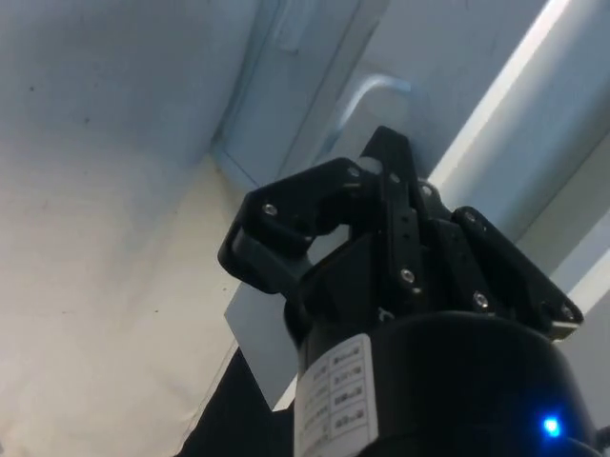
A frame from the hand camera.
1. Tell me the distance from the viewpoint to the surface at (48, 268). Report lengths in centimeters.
54.9 cm.
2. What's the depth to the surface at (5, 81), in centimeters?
40.0 cm.
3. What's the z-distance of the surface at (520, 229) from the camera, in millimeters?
380 mm.
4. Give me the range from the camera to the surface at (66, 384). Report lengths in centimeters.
70.4 cm.
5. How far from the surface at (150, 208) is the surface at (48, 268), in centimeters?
10.9 cm.
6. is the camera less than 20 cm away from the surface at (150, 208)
Nope.
